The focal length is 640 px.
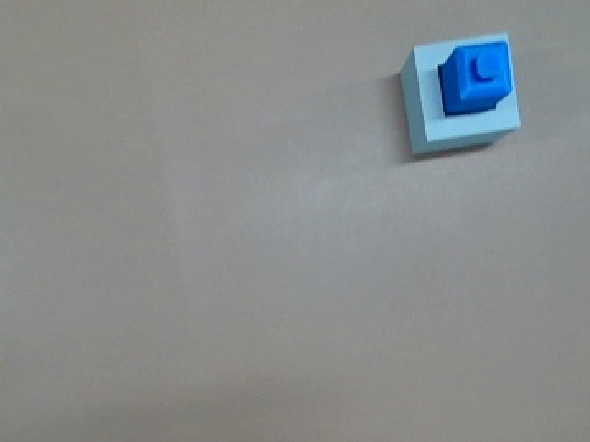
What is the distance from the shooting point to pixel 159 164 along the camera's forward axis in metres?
0.69

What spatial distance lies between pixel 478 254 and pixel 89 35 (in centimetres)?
48.0

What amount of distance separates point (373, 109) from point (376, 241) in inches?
5.57

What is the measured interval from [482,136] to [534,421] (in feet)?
1.02

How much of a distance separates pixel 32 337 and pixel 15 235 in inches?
4.42

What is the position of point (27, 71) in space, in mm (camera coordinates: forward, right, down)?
(700, -288, -159)

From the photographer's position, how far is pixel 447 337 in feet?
2.22

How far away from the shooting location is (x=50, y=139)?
696 mm

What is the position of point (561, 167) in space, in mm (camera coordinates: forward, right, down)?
(689, 287, -57)

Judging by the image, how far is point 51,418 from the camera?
2.211 ft

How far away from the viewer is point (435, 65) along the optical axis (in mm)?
621

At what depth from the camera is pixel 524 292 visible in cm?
67.9

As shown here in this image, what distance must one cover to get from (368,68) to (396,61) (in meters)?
0.03

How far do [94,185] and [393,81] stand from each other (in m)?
0.34

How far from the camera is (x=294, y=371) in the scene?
0.68 m

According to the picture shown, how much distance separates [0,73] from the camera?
2.298ft

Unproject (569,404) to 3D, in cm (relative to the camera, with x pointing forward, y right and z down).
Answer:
(67.0, 29.8, 20.0)

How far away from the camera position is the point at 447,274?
2.236 ft
